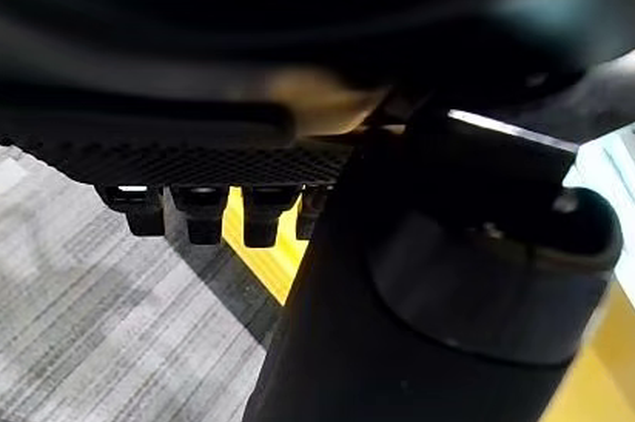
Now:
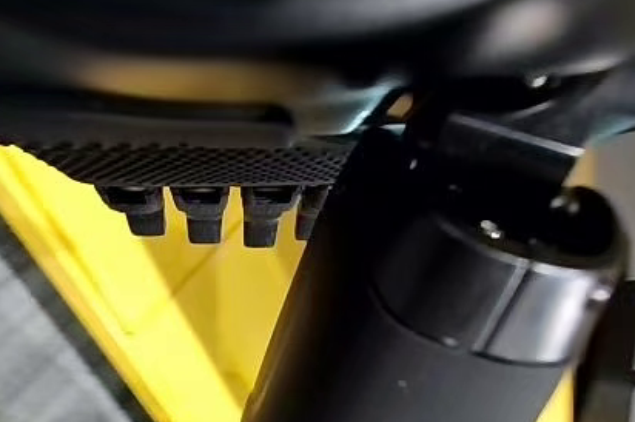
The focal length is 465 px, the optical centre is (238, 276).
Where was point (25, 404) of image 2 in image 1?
out of view
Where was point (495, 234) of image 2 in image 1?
on the gripper
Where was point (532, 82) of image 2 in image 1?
on the gripper
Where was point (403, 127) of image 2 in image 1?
on the gripper
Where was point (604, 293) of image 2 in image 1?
on the gripper
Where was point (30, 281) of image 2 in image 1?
hidden
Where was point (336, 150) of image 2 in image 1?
on the gripper
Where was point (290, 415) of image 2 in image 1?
on the gripper
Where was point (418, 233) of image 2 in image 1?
on the gripper
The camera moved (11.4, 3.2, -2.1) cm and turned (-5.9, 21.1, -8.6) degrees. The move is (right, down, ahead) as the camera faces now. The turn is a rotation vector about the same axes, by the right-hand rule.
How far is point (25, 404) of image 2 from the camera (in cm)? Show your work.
Match in image 1: out of view, so can't triangulate
Estimated depth ≈ 63.6 cm
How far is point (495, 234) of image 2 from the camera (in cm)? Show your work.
Match in image 1: it moves with the camera, so can't triangulate
Estimated depth ≈ 5.0 cm
